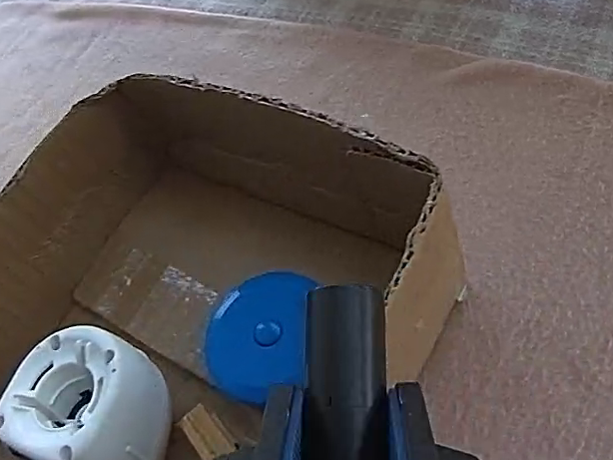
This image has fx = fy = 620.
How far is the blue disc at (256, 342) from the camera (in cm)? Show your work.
True size ≈ 4.8 cm
Endpoints: (248, 403), (266, 272)
Size in the image = √((266 - 248)² + (403 - 272)²) = 132 px
Distance = focal length × true size / size in the image = 620 × 4.8 / 132 = 22.5 cm
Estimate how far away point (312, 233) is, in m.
0.25
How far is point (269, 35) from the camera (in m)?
0.33
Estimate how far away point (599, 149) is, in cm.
23.9
